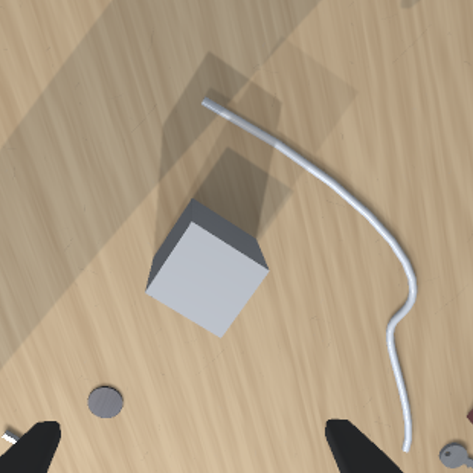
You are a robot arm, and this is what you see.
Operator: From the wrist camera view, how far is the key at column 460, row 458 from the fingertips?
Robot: About 33.8 centimeters.
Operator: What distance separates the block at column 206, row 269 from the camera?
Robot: About 28.9 centimeters.
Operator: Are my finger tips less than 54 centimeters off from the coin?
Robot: Yep.
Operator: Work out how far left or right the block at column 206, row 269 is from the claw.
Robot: Right by 0.7 centimeters.
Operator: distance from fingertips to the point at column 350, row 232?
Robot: About 24.9 centimeters.
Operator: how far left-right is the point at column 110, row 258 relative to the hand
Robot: Left by 5.1 centimeters.
